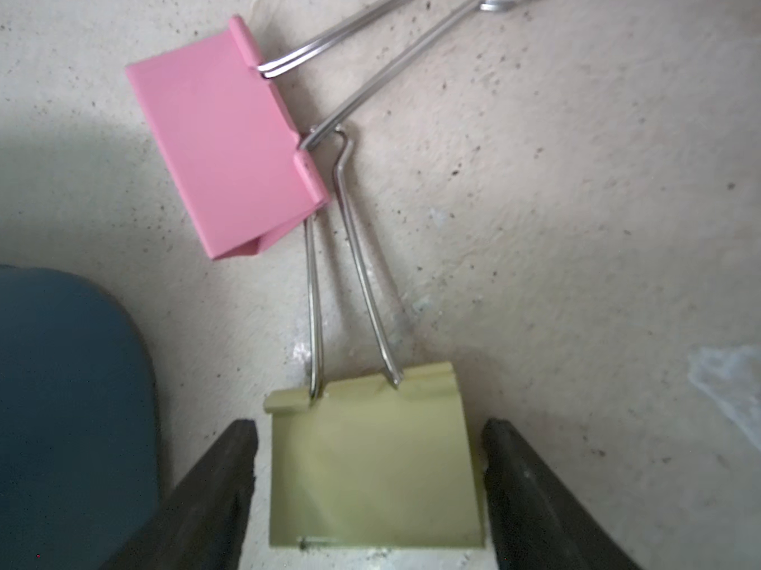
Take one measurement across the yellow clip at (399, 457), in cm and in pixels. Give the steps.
Actual size: about 5.0 cm
Edge pixels: (272, 463), (476, 454)
Size in pixels = sqrt((476 - 272)^2 + (463 - 454)^2) = 204 px
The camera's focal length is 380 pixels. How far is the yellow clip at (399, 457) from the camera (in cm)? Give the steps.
Depth = focal length * actual size / size in pixels = 380 * 5.0 / 204 = 9.3 cm
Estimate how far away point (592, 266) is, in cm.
8.9
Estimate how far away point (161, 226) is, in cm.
12.3
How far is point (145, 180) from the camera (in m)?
0.124
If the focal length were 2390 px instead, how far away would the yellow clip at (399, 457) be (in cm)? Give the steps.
Depth = focal length * actual size / size in pixels = 2390 * 5.0 / 204 = 58.6 cm
